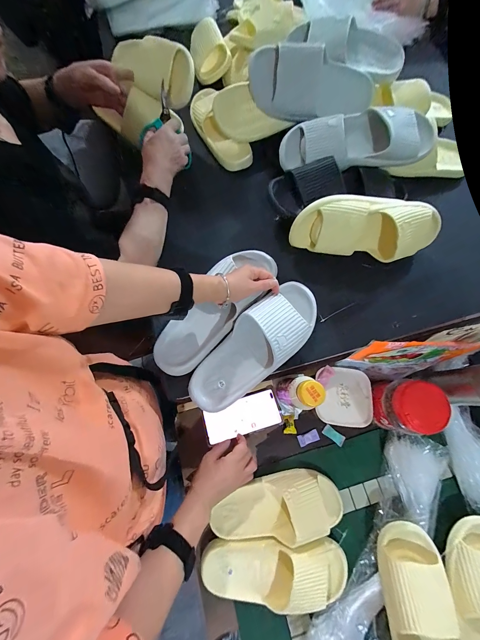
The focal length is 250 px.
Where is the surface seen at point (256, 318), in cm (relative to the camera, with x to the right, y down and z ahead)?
(2.7, -0.3, 41.7)

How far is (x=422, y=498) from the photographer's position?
464 millimetres

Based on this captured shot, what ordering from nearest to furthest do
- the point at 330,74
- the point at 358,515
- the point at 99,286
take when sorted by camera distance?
the point at 99,286, the point at 358,515, the point at 330,74

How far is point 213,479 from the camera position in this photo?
1.372 ft

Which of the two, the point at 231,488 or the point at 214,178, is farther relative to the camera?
the point at 214,178

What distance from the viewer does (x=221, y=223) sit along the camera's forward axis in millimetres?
573

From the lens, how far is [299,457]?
0.52m

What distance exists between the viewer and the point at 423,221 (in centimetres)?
45.8

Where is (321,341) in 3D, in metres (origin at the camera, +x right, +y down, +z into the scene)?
(0.158, 0.042, 0.482)

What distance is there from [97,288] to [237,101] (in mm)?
573

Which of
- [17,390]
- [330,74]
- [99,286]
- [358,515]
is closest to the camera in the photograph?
[17,390]

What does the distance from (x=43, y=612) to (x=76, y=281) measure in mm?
239

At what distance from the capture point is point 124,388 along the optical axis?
38.6cm

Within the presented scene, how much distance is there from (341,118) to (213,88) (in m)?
0.36

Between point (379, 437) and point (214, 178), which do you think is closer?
point (379, 437)

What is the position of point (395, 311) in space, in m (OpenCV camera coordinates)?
(0.312, -0.016, 0.501)

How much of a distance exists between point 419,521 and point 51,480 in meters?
0.59

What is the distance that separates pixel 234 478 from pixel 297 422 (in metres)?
0.18

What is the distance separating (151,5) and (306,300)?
1052 mm

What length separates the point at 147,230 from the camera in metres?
0.47

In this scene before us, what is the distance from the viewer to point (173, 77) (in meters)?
0.53

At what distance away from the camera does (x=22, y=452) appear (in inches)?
6.98

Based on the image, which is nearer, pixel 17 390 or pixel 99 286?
pixel 17 390
